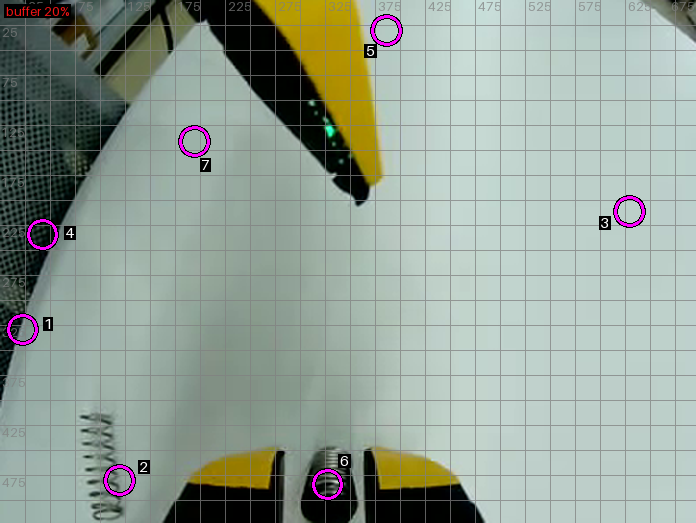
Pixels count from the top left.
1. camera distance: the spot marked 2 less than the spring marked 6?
No
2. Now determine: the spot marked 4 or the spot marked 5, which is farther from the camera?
spot marked 5
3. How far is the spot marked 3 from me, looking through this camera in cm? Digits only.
19
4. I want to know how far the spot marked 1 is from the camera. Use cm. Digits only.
15
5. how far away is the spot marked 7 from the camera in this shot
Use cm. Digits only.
19
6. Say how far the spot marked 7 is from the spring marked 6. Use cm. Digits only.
18
